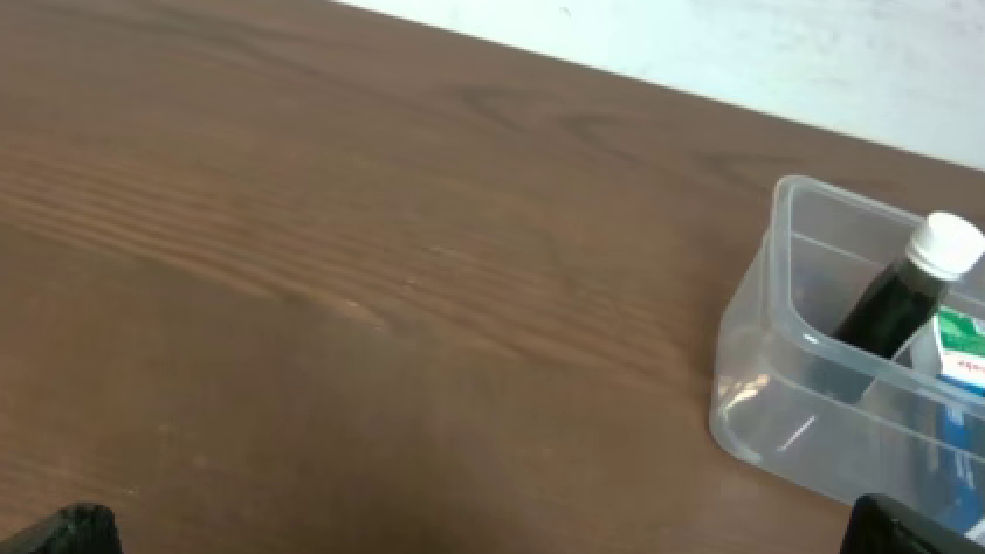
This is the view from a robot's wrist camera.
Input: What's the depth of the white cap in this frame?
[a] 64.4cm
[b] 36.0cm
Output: [b] 36.0cm
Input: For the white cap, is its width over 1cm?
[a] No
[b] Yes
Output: [b] Yes
